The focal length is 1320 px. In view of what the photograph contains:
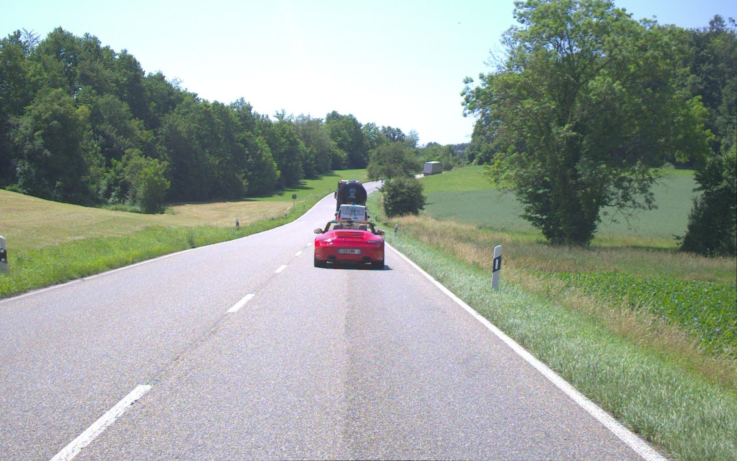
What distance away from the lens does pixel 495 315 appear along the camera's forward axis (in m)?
19.4

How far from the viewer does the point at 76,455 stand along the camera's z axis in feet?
26.7

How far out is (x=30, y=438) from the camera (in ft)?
28.4

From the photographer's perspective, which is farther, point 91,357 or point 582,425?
point 91,357

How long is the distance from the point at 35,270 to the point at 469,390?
53.7ft

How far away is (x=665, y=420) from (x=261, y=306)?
11641 mm

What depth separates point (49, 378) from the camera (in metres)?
11.6

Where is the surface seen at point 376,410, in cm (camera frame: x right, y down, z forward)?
(8, 142, 1018)

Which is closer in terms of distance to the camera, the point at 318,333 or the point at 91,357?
the point at 91,357

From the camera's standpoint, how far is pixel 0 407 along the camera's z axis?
32.5ft

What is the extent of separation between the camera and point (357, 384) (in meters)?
11.6

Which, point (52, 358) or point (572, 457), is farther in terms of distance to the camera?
point (52, 358)

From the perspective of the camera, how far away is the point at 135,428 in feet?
29.9

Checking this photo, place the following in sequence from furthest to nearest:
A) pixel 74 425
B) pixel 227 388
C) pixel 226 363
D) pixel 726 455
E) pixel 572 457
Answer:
pixel 226 363 > pixel 227 388 > pixel 74 425 > pixel 572 457 > pixel 726 455

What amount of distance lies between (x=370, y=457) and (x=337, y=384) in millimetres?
3386

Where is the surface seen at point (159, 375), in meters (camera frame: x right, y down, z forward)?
(-1.88, 1.35, 11.94)

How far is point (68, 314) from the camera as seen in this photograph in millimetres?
18082

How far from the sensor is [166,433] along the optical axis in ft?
29.3

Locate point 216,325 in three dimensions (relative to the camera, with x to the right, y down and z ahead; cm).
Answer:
(-193, 128, 1695)

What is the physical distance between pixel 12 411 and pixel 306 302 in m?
11.9

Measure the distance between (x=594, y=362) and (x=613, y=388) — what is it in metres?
1.69

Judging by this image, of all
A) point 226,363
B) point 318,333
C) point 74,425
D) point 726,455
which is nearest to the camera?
point 726,455

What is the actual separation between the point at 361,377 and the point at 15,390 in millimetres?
3077
